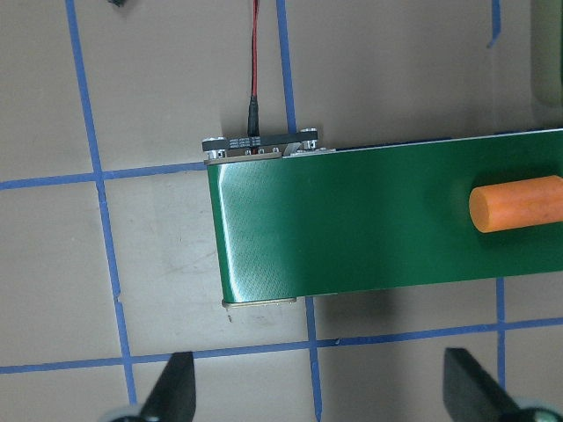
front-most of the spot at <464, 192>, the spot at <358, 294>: the spot at <464, 192>
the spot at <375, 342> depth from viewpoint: 52.1 centimetres
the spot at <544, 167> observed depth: 42.0 centimetres
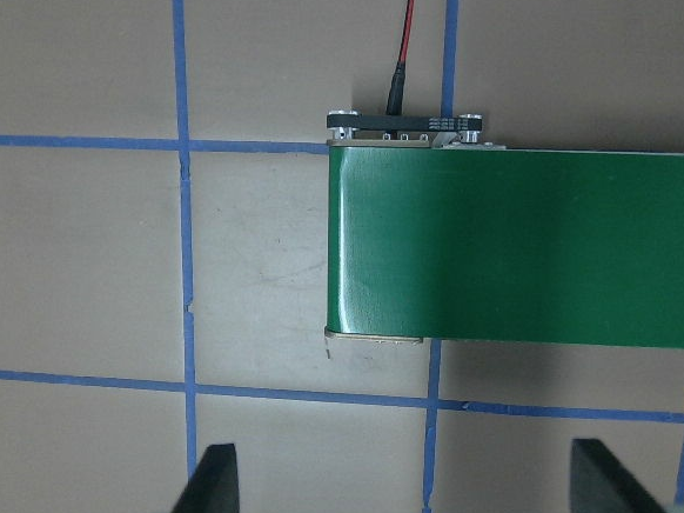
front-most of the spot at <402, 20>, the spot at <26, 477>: the spot at <402, 20>
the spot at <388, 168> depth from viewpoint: 41.8 centimetres
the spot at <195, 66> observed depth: 49.3 centimetres
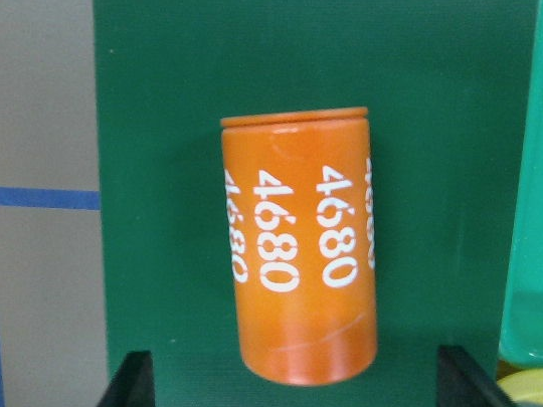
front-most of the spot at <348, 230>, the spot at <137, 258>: the spot at <348, 230>
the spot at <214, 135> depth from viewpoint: 16.5 centimetres
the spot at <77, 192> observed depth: 24.1 centimetres
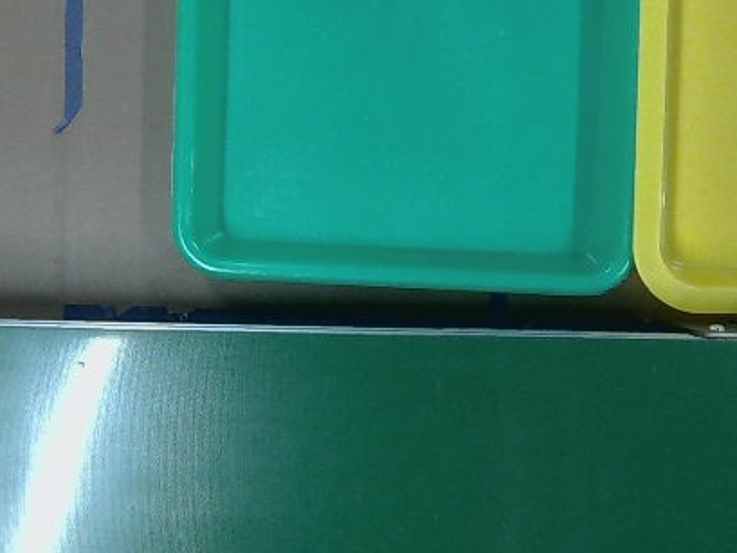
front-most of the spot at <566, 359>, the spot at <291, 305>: the spot at <566, 359>
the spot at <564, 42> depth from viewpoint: 46.3 centimetres
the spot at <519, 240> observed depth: 47.0 centimetres
